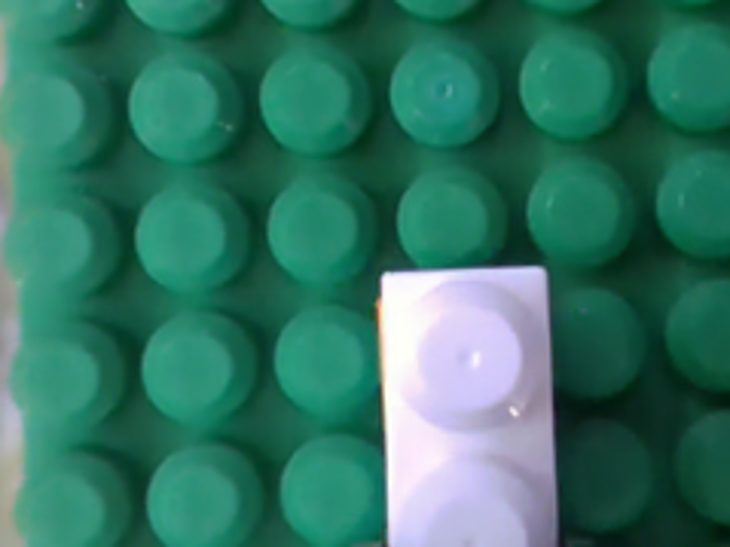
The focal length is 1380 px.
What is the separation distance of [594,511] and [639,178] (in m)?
0.08

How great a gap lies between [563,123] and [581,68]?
0.046ft

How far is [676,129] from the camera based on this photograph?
1.082 feet

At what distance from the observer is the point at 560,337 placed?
1.085ft

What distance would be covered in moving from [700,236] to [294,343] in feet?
0.33

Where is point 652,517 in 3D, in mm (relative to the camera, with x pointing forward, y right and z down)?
(331, 69, 59)

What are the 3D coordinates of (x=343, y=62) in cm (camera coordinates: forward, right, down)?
(33.5, -0.5, -5.1)

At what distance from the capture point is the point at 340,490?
333 millimetres

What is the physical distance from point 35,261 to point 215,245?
0.142ft

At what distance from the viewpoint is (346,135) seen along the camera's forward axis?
0.33 metres

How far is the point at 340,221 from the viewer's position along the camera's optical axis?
33.3 centimetres

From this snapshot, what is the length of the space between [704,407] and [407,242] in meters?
0.08

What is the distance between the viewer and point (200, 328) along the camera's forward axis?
33.8 cm

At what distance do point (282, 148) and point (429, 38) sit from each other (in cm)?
4.5

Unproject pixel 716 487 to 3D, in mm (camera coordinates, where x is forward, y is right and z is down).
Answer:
(326, 84, 51)

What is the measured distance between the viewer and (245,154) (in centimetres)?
34.3

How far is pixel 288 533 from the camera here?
341 millimetres

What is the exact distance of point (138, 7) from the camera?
0.34m
